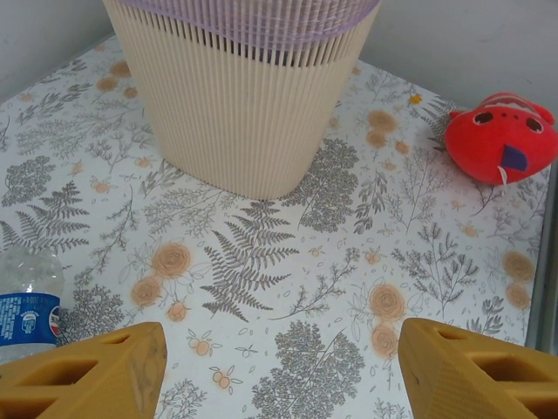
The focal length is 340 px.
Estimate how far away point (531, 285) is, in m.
0.402
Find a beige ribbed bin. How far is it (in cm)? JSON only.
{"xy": [237, 120], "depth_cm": 30.4}
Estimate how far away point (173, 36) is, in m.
0.251
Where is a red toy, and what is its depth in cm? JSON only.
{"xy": [502, 141], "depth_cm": 40.8}
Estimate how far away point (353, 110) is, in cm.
52.7
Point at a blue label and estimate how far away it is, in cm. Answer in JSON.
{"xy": [30, 314], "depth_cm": 27.9}
